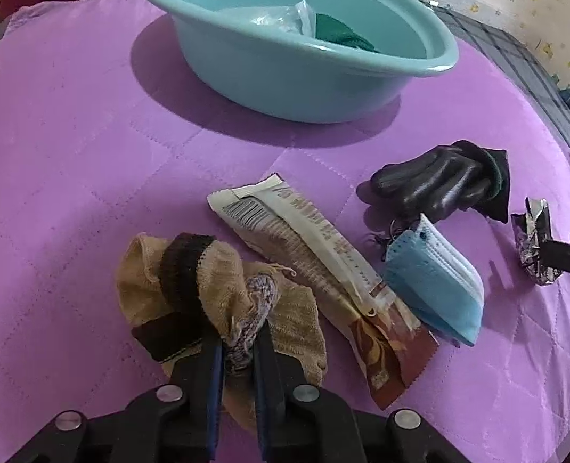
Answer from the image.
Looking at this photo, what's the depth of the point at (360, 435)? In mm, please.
69 mm.
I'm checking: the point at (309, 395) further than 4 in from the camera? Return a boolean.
False
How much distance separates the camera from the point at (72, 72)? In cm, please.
23.1 cm.
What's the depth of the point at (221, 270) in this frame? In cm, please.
11.6 cm.
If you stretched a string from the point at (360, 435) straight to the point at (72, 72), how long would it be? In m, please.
0.335 m.
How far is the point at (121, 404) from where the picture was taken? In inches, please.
5.3 in.
